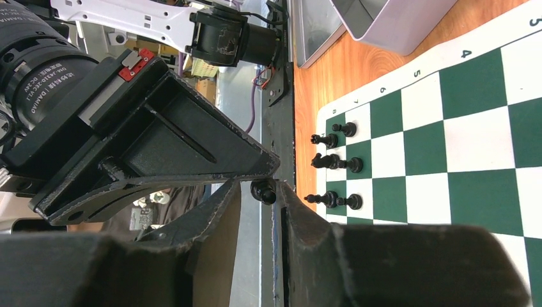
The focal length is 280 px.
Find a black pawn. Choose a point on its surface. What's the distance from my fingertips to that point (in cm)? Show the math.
Where the fingertips would meet: at (257, 185), depth ≈ 14.9 cm
Black pawn: at (349, 129), depth ≈ 28.2 cm
Forward = object depth - fingertip depth = 28.2 - 14.9 = 13.3 cm
Right of the fingertips ≈ 8.9 cm
Down from the fingertips ≈ -4.1 cm
Straight-line distance = √(forward² + right² + down²) = √(13.3² + 8.9² + (-4.1)²) = 16.5 cm
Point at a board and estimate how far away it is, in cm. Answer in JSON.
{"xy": [445, 142], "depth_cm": 19.2}
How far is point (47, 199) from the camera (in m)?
0.135
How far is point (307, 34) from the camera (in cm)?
39.7
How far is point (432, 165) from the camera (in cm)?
20.0
